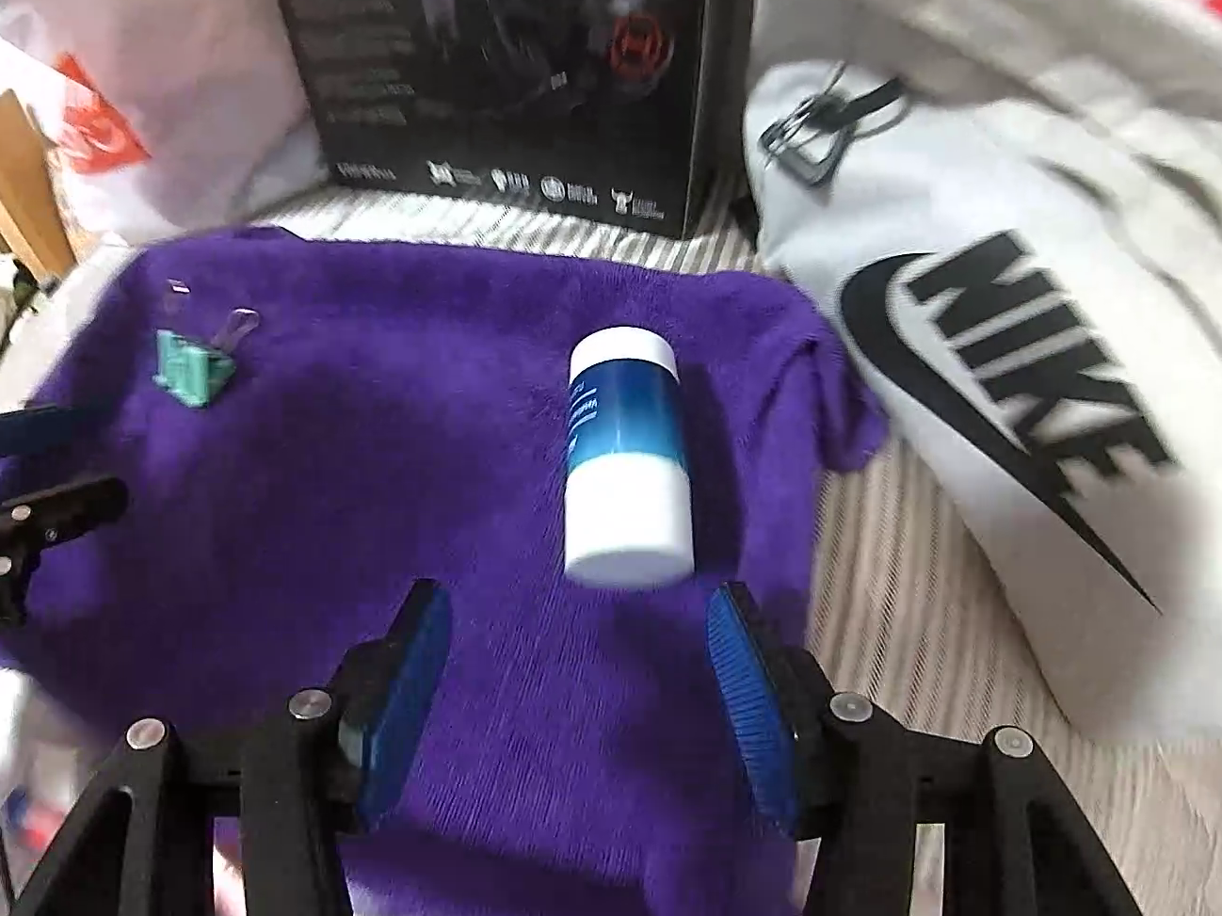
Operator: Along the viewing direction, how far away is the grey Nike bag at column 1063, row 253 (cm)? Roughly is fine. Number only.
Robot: 11
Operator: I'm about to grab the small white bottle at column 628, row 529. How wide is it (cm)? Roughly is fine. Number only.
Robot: 3
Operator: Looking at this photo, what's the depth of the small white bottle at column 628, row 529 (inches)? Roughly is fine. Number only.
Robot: 6
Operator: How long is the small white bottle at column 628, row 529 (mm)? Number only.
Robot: 81
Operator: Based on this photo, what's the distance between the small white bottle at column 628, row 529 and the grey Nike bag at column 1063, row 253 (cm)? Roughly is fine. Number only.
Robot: 14
